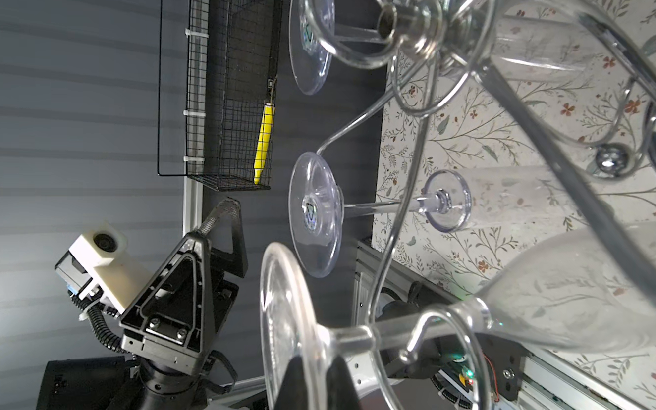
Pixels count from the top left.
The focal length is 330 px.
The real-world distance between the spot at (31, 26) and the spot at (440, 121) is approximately 642 mm.
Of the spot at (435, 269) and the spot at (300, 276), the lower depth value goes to the spot at (300, 276).
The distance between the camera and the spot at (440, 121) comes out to 552 mm.
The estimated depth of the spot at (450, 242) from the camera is 539 mm.
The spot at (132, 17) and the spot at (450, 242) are 617 mm apart.
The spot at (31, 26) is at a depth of 469 mm.
